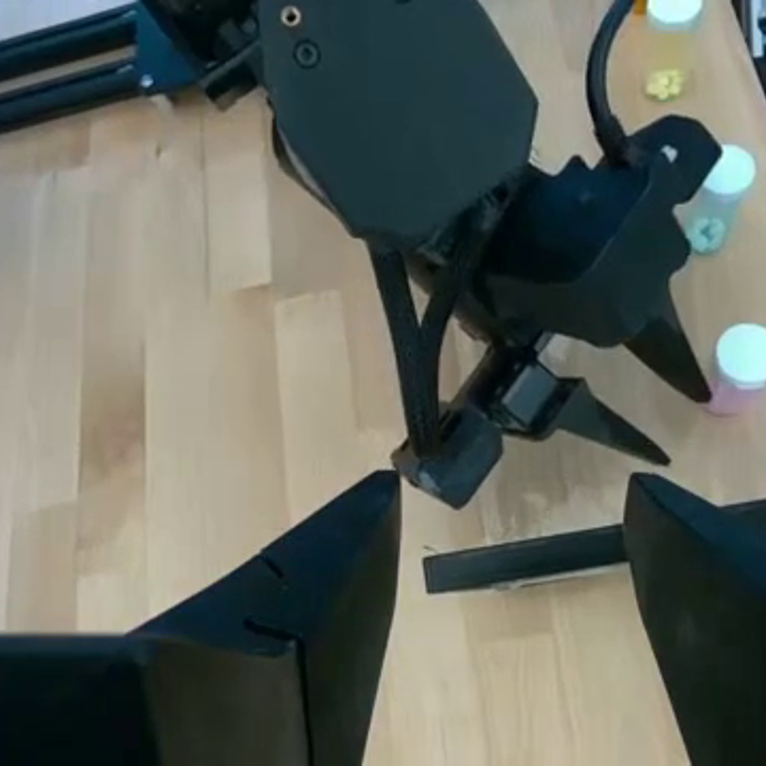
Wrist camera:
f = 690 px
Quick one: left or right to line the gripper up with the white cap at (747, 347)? right
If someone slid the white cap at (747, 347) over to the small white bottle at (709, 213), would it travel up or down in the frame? up
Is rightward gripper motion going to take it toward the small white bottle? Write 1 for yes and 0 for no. 1
